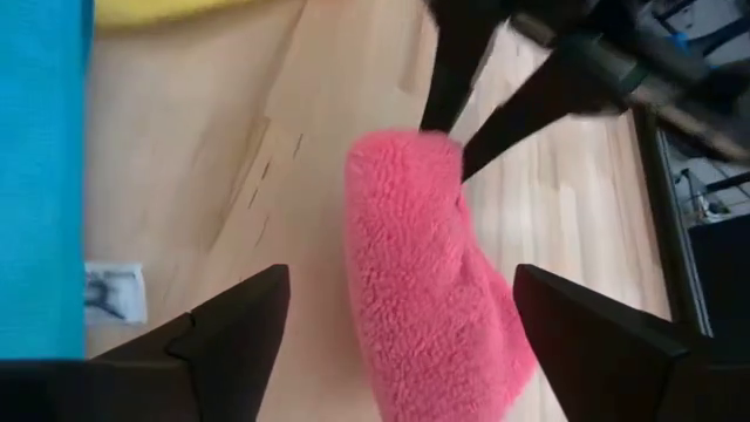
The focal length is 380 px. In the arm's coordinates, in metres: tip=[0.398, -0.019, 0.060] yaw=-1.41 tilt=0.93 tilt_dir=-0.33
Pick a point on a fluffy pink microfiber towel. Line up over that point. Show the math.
Fluffy pink microfiber towel: pixel (447, 351)
Spot straight below the gripper: (389, 284)
Gap right in the image ≈ 0.022 m
Gap up in the image ≈ -0.018 m
Image right, in the arm's axes = (cos(yaw), sin(yaw)) = (cos(-1.41), sin(-1.41)) = (0.160, -0.987)
Image up, in the arm's axes = (-sin(yaw), cos(yaw)) = (0.987, 0.160)
Move = gap right × image right + gap up × image up = 0.022 × (0.160, -0.987) + (-0.018) × (0.987, 0.160) = (-0.014, -0.025) m
New position = tip + move = (0.398, -0.019) + (-0.014, -0.025) = (0.384, -0.044) m
Distance to move = √((-0.014)² + (-0.025)²) = 0.029 m
Already lined up (within 0.02 m)? 0.029 ≥ 0.02, so no
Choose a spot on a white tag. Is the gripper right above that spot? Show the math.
White tag: pixel (115, 287)
Spot straight below the gripper: (389, 284)
Gap right in the image ≈ -0.072 m
Gap up in the image ≈ 0.001 m
Image right, in the arm's axes = (cos(yaw), sin(yaw)) = (cos(-1.41), sin(-1.41)) = (0.160, -0.987)
Image up, in the arm's axes = (-sin(yaw), cos(yaw)) = (0.987, 0.160)
Move = gap right × image right + gap up × image up = -0.072 × (0.160, -0.987) + 0.001 × (0.987, 0.160) = (-0.011, 0.071) m
New position = tip + move = (0.398, -0.019) + (-0.011, 0.071) = (0.387, 0.052) m
Distance to move = √((-0.011)² + 0.071²) = 0.072 m
Lined up (within 0.02 m)? 0.072 ≥ 0.02, so no
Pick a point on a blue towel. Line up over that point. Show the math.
Blue towel: pixel (45, 25)
Spot straight below the gripper: (389, 284)
Gap right in the image ≈ -0.110 m
Gap up in the image ≈ 0.079 m
Image right, in the arm's axes = (cos(yaw), sin(yaw)) = (cos(-1.41), sin(-1.41)) = (0.160, -0.987)
Image up, in the arm's axes = (-sin(yaw), cos(yaw)) = (0.987, 0.160)
Move = gap right × image right + gap up × image up = -0.110 × (0.160, -0.987) + 0.079 × (0.987, 0.160) = (0.060, 0.121) m
New position = tip + move = (0.398, -0.019) + (0.060, 0.121) = (0.458, 0.102) m
Distance to move = √(0.060² + 0.121²) = 0.135 m
Already lined up (within 0.02 m)? 0.135 ≥ 0.02, so no
